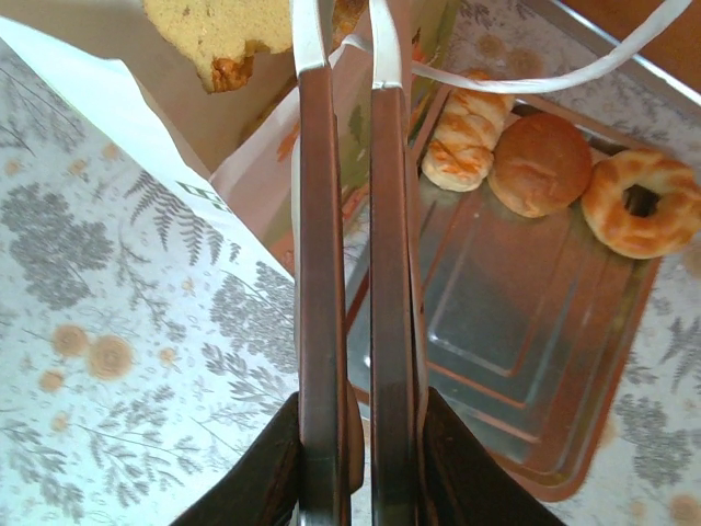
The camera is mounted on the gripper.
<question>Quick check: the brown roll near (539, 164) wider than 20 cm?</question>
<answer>No</answer>
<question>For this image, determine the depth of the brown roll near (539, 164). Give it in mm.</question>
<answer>371 mm or so.</answer>
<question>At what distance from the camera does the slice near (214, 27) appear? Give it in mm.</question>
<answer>164 mm, roughly.</answer>
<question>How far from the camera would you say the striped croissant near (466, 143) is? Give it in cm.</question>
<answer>Maybe 38 cm.</answer>
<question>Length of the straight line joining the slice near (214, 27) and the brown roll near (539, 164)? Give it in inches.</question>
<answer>Best guess: 12 in.</answer>
